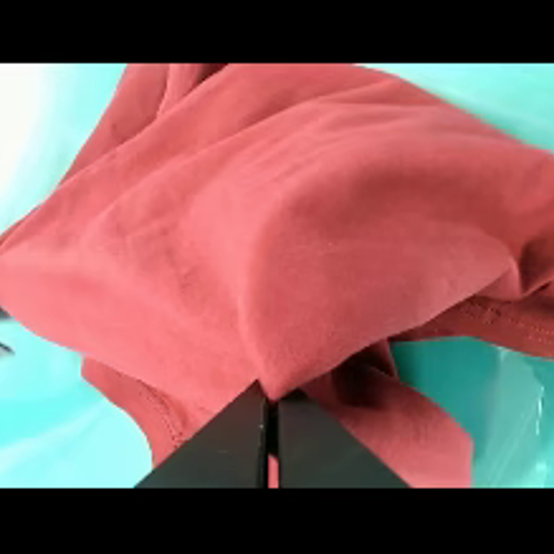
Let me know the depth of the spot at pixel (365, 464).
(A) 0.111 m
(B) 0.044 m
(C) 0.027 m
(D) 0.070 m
(A)

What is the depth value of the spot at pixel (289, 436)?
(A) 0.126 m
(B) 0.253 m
(A)

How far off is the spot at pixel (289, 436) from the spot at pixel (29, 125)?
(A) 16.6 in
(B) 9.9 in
(A)

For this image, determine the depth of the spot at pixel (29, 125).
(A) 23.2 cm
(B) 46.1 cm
(B)

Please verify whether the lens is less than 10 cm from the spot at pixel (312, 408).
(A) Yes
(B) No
(B)

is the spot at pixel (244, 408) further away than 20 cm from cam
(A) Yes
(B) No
(B)

